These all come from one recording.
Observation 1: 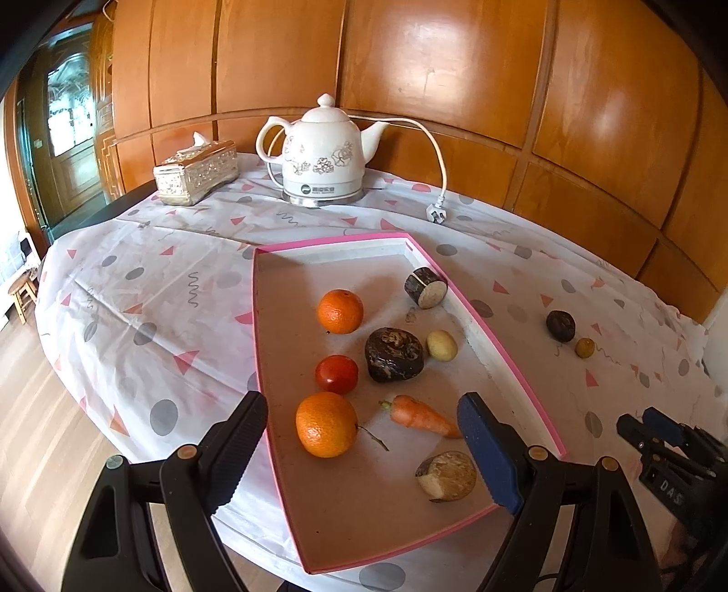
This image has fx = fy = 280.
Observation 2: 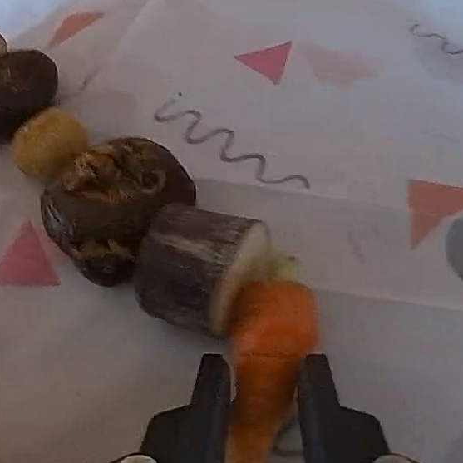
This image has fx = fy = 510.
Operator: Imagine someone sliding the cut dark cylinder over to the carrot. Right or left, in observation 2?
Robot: right
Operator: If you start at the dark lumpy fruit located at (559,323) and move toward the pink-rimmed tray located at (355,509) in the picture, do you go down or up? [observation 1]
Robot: down
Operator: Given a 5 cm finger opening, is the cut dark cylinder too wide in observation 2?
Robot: no
